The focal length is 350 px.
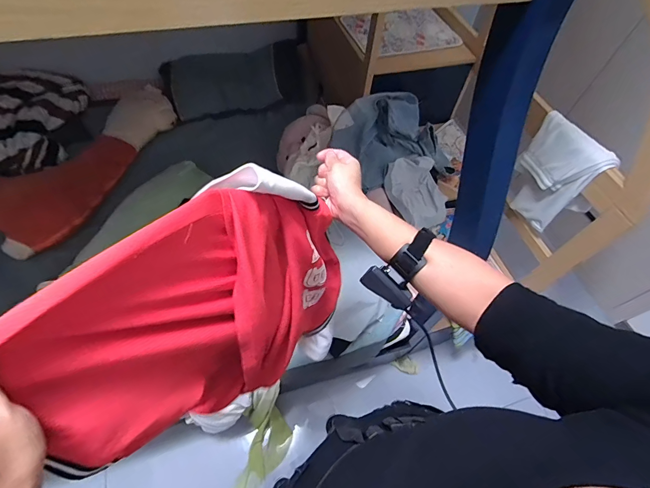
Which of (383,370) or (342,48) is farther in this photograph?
(383,370)

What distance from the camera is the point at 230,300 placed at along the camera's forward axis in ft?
1.246

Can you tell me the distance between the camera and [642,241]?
4.382 feet

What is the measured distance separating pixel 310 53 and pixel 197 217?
5.091 feet

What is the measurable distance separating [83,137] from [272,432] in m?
1.387

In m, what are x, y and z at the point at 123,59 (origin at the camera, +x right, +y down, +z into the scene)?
(-0.909, -0.835, 1.568)

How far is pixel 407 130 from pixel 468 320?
36.99 inches

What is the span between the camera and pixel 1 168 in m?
1.262

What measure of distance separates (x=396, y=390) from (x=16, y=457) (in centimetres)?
130.8

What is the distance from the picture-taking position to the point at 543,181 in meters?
1.007

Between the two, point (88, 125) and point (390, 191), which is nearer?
point (390, 191)

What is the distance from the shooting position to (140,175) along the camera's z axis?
4.449ft

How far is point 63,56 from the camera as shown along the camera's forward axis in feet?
4.877

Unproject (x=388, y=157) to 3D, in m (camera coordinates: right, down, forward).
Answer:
(0.222, -0.300, 1.208)

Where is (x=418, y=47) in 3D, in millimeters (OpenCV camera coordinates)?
(330, -695, 1227)

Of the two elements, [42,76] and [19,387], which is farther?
[42,76]

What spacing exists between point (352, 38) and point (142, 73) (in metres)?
1.048

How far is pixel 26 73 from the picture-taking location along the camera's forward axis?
144.3 centimetres

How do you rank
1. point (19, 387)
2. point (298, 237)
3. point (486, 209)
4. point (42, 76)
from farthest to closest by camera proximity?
point (42, 76) > point (486, 209) > point (298, 237) > point (19, 387)

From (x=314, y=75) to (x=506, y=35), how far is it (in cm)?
119.9

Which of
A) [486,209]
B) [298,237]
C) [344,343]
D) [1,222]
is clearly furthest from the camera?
[1,222]

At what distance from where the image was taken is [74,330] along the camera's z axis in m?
0.250

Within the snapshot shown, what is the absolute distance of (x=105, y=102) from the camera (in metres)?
1.517
